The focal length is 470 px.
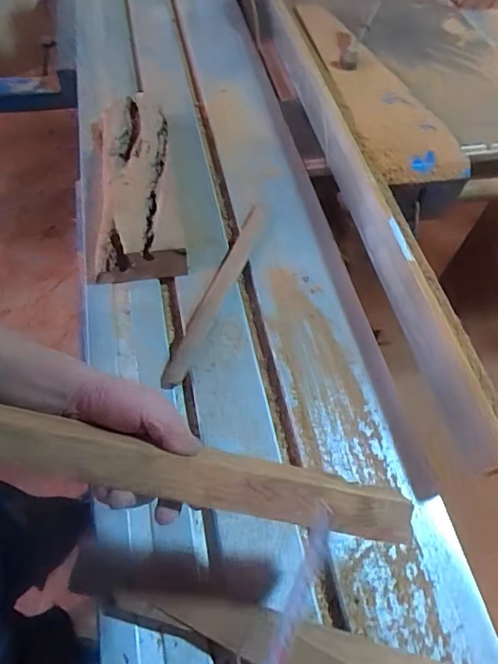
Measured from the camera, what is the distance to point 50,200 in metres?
1.78

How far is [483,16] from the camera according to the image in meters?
1.14

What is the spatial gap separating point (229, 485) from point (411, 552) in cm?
25.2

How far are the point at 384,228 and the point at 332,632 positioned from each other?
48.6cm

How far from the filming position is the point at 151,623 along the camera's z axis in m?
0.44

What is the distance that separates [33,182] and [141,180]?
1.40 meters

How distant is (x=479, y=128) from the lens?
1.04 meters

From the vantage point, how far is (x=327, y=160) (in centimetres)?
81.3

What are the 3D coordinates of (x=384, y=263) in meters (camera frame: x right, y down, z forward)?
(0.197, -0.100, 0.686)

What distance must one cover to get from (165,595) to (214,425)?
0.18m

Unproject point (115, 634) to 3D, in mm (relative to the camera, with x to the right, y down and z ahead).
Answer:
(-123, 278, 435)

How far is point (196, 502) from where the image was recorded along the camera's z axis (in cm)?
36.3

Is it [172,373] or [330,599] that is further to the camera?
[172,373]

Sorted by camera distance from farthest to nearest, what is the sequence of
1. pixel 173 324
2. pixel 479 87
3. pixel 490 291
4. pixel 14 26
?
pixel 490 291 > pixel 14 26 > pixel 479 87 > pixel 173 324

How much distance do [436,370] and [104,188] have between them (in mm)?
520

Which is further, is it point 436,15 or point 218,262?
point 436,15

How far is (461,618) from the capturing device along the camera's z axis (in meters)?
0.46

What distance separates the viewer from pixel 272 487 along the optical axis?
1.205ft

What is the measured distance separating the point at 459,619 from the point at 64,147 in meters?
1.91

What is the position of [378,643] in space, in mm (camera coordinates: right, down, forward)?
(122, 292, 444)

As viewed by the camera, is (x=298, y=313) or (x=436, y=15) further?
(x=436, y=15)

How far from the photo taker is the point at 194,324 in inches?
24.54

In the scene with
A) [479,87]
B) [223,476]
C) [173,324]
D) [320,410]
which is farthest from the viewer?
[479,87]
